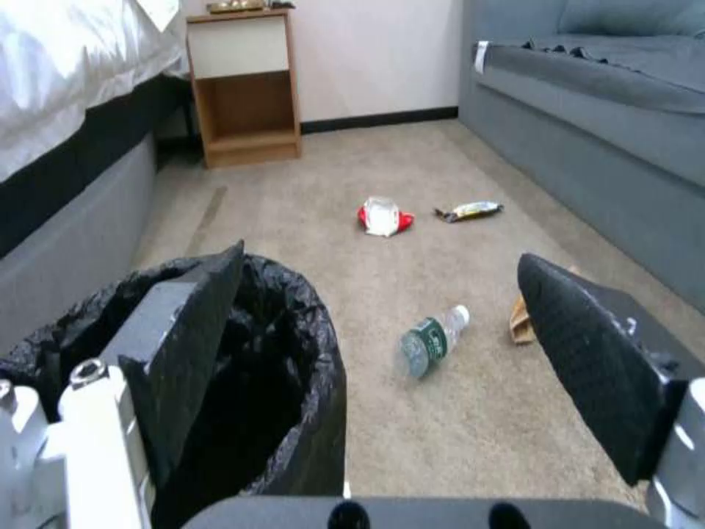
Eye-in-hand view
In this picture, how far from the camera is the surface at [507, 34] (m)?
Approximately 1.587 m.
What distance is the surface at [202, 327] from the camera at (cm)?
Approximately 11.0 cm.
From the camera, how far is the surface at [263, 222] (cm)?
Approximately 108.3 cm.
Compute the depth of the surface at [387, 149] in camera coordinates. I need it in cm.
Approximately 155.1 cm.
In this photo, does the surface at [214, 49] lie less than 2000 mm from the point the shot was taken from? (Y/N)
Y.
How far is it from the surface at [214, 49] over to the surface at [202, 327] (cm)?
Approximately 145.2 cm.
